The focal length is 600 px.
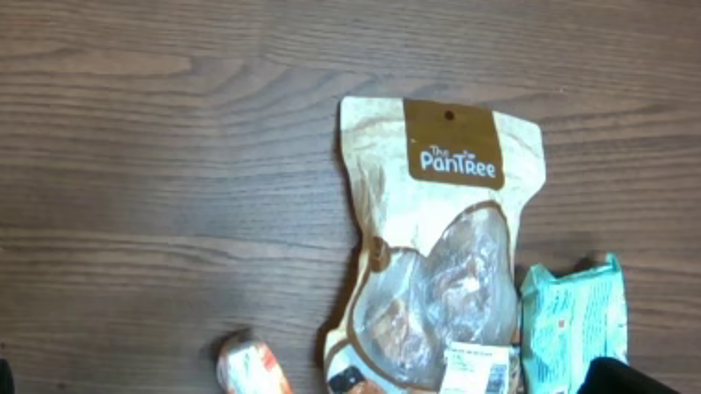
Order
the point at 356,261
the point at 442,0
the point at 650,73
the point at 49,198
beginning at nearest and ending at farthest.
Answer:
the point at 49,198 → the point at 356,261 → the point at 442,0 → the point at 650,73

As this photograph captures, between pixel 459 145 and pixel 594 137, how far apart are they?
0.126 meters

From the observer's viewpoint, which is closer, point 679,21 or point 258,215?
point 258,215

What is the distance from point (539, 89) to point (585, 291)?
0.151 meters

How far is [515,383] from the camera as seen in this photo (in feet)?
1.372

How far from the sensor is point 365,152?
40.7cm

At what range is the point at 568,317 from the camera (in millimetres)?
429

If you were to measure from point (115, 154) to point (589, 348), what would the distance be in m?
0.350

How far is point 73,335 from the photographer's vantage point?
1.226 ft

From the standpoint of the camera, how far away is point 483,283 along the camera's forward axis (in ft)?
1.352

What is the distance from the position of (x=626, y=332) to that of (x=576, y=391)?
5.4 centimetres

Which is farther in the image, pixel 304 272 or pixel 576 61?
pixel 576 61

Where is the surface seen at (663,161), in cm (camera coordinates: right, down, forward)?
(24.1, -2.8, 49.0)

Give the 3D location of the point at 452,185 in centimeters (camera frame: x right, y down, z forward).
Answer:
(6.5, -0.8, 40.3)

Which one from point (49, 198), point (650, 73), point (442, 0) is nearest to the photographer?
point (49, 198)

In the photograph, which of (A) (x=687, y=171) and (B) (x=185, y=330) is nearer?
(B) (x=185, y=330)

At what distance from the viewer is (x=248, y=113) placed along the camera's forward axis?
0.411m

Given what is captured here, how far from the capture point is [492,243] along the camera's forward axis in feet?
1.363

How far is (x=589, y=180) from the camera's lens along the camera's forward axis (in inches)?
18.62

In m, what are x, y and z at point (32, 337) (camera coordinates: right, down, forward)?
(-0.203, 0.090, 0.367)

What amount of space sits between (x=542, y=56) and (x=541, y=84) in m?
0.022

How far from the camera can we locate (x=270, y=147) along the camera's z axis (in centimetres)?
41.3

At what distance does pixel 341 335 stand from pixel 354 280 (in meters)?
0.042
